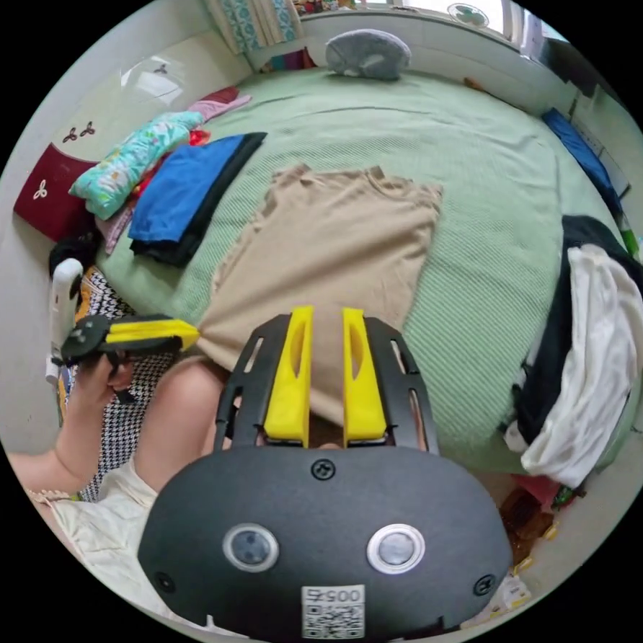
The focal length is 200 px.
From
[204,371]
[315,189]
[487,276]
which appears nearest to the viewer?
[487,276]

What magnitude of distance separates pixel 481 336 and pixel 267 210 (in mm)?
358

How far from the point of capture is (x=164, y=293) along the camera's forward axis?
329 millimetres

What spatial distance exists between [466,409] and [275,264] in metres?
0.298

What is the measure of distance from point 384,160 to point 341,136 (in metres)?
0.124

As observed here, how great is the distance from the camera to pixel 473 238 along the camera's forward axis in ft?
0.687

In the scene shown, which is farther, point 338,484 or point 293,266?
point 293,266

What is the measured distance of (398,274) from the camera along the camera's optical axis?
0.225 meters

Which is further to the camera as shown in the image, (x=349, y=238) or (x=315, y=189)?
(x=315, y=189)

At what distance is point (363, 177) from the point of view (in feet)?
0.893

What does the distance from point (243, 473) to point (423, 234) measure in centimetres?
28.7

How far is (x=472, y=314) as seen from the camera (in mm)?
196

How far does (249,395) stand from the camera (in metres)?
0.070

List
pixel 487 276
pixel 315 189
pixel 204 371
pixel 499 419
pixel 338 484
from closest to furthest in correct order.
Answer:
pixel 338 484 < pixel 499 419 < pixel 487 276 < pixel 204 371 < pixel 315 189

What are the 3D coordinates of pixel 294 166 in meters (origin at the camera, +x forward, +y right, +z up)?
(0.312, -0.054, 0.293)

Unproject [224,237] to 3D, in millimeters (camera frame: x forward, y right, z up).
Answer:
(309, -170, 144)

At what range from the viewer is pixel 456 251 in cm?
21.3

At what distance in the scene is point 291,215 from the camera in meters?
0.282

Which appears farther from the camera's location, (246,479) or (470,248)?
(470,248)

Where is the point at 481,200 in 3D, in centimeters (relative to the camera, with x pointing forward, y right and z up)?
(21.8, 24.9, 19.0)

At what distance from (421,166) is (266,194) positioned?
27.7 centimetres

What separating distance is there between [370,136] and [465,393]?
1.537ft

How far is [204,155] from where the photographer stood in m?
0.326
